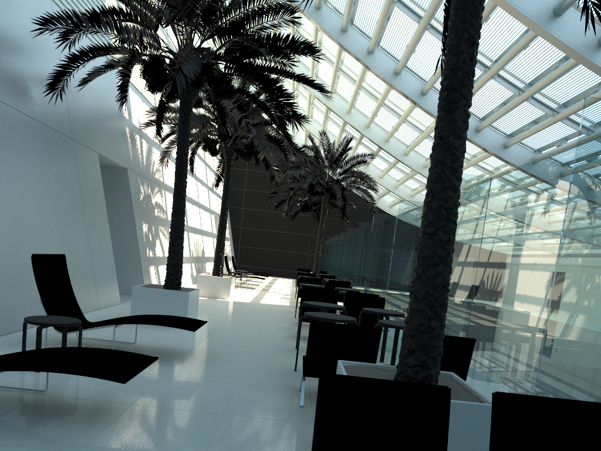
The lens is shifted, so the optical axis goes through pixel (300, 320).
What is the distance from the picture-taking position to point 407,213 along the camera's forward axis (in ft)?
28.9

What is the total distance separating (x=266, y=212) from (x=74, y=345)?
91.4 ft

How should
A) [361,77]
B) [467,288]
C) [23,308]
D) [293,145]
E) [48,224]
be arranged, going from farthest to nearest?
[361,77], [293,145], [48,224], [23,308], [467,288]

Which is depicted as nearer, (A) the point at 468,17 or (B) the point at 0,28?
(A) the point at 468,17

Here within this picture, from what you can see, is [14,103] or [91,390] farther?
[14,103]

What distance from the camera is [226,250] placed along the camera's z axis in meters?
30.4

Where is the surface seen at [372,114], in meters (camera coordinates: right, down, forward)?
(2.67, -7.66, 18.98)

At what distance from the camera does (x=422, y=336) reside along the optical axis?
3.79m

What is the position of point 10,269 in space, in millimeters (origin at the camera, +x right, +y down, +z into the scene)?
(-4064, -714, 7180)

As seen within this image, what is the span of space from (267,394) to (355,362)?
1.42m

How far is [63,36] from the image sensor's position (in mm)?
8716

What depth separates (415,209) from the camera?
8.81 m

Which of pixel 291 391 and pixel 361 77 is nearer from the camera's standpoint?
pixel 291 391

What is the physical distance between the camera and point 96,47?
8708 millimetres

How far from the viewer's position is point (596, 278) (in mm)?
3294

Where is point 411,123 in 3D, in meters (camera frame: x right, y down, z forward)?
(3.90, -6.90, 17.92)

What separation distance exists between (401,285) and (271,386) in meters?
4.05

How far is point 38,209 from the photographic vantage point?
815cm

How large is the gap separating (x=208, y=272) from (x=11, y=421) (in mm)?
19734

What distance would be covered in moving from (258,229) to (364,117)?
14177 mm

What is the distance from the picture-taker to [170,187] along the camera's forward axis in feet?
57.4

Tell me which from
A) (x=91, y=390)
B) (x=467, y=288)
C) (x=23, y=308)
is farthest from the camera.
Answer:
(x=23, y=308)

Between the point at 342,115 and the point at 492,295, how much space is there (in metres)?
17.1
